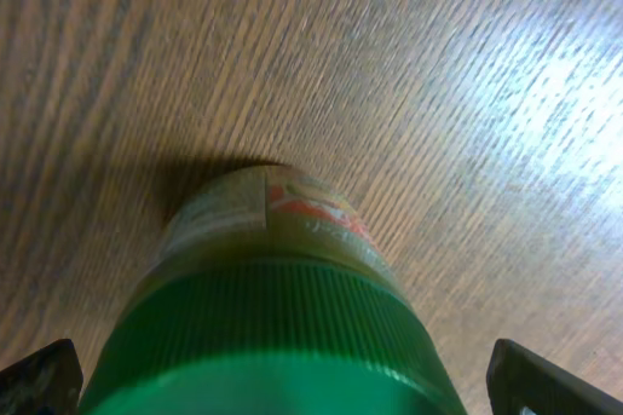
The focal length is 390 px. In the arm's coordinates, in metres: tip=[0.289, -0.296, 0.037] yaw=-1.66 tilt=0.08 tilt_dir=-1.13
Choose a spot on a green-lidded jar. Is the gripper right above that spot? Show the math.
Green-lidded jar: at (266, 316)
Where the gripper would land: (279, 266)
Offset right in the picture: about -0.005 m
Offset up in the picture: about 0.037 m (as if seen from straight overhead; perspective puts the point's pixel below the landing spot)
Picture right, in the arm's axes = (cos(yaw), sin(yaw)) = (cos(-1.66), sin(-1.66)) = (-0.089, -0.996)
Picture up, in the arm's axes = (-sin(yaw), cos(yaw)) = (0.996, -0.089)
Move = offset right * picture right + offset up * picture up = -0.005 * (-0.089, -0.996) + 0.037 * (0.996, -0.089) = (0.037, 0.002) m
New position = tip + move = (0.289, -0.296) + (0.037, 0.002) = (0.326, -0.294) m
Length of the move = sqrt(0.037^2 + 0.002^2) = 0.037 m
Lined up (within 0.02 m)? 0.037 >= 0.02, so no
